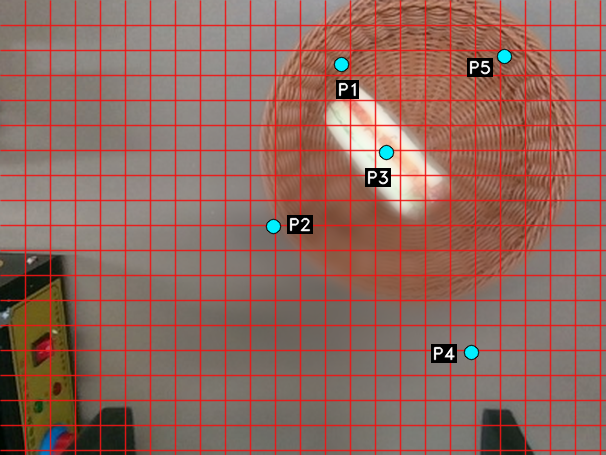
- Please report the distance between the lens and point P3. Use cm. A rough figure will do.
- Roughly 50 cm
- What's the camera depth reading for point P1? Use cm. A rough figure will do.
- Roughly 57 cm
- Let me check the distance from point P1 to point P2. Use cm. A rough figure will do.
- Roughly 18 cm
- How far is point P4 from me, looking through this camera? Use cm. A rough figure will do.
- Roughly 64 cm
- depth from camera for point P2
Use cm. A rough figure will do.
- Roughly 63 cm
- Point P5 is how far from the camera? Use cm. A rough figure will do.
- Roughly 53 cm
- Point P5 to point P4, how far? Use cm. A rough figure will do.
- Roughly 32 cm
